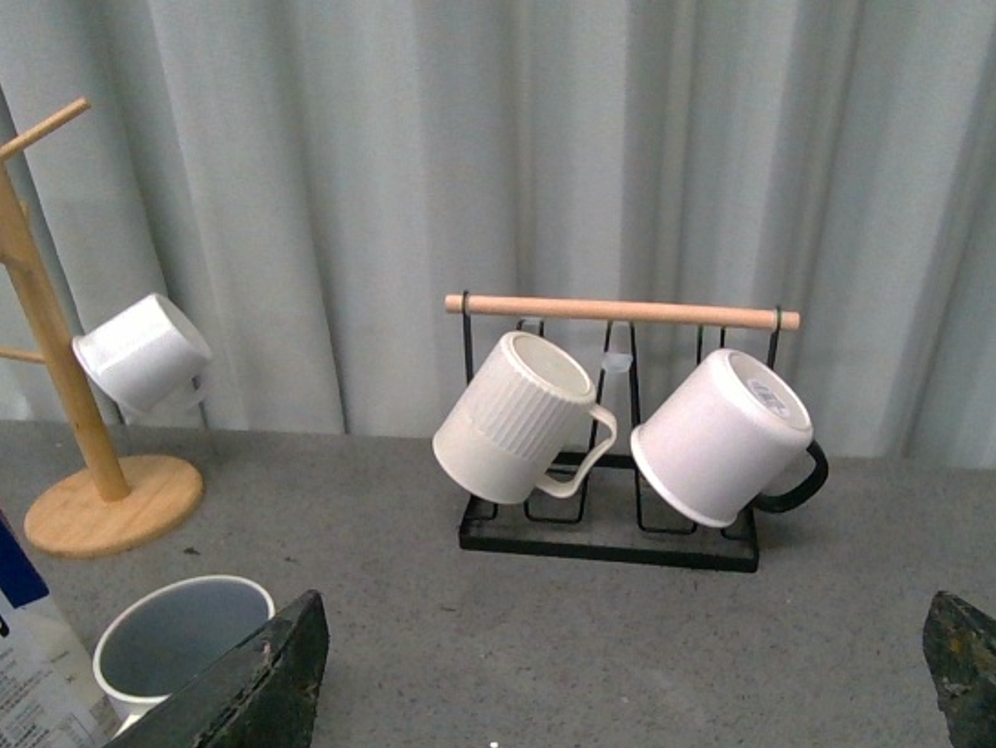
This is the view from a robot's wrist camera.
The depth of the white ribbed mug at 518,420 is forty-seven centimetres.
The left-right offset of the white ribbed mug at 518,420 with respect to the end effector is three centimetres left.
